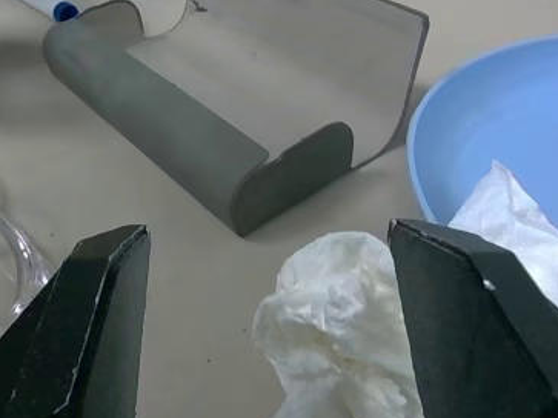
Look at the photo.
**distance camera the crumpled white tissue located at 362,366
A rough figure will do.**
Around 12 cm.

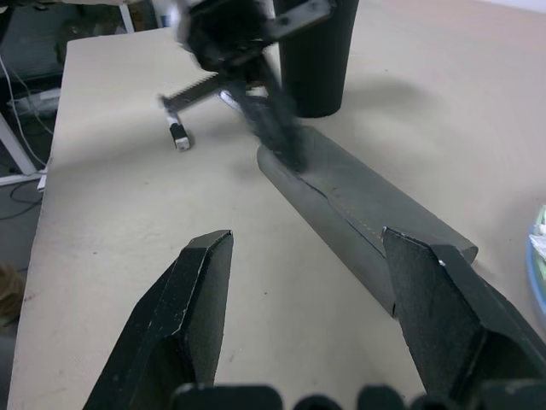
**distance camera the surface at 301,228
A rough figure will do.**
Around 18 cm.

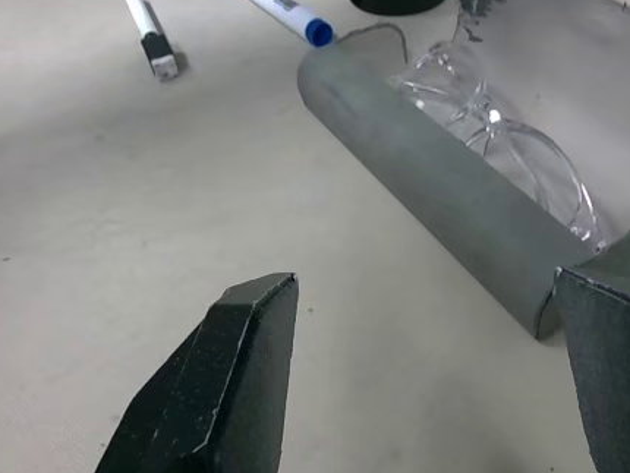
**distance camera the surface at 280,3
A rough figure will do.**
Around 26 cm.

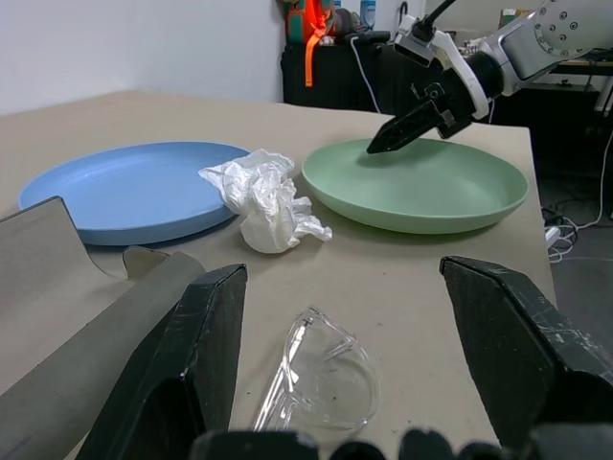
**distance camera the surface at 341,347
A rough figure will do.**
Around 19 cm.

